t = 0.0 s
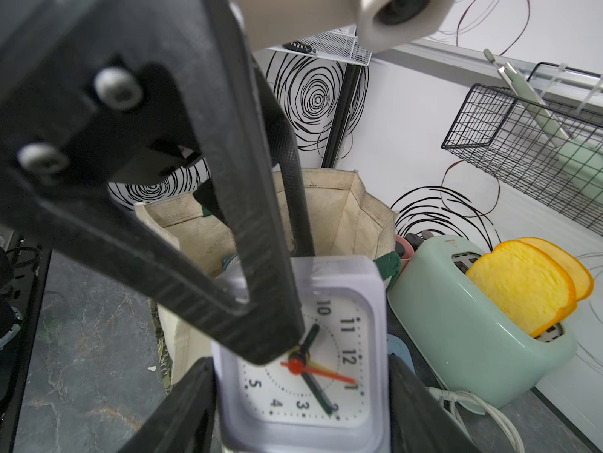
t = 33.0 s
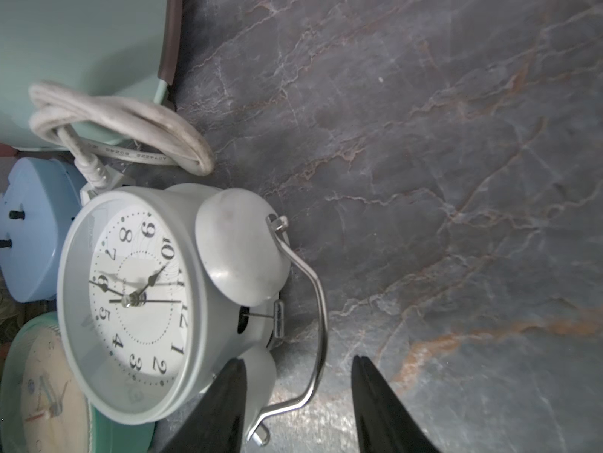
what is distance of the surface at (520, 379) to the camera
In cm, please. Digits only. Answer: 10.1
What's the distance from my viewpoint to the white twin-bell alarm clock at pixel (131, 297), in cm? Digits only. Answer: 12.9
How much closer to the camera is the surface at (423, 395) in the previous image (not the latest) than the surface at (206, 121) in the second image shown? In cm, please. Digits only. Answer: 9.0
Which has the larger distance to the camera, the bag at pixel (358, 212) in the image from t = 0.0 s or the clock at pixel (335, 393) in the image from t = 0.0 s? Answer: bag
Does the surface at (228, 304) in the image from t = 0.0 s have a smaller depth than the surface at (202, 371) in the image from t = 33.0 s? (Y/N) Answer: Y
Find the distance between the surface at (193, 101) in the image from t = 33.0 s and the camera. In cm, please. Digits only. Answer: 16.7
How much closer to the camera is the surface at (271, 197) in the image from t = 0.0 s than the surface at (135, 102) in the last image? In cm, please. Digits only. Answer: 3.3
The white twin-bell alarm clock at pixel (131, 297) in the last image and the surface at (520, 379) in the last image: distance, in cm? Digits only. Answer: 17.7
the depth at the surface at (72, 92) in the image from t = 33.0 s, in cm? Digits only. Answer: 8.4
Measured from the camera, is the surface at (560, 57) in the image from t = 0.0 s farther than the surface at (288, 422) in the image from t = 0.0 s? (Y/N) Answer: Y
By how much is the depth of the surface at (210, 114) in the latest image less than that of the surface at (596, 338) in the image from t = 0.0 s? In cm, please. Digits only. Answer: 25.7
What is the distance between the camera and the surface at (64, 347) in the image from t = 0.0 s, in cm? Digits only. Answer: 34.8
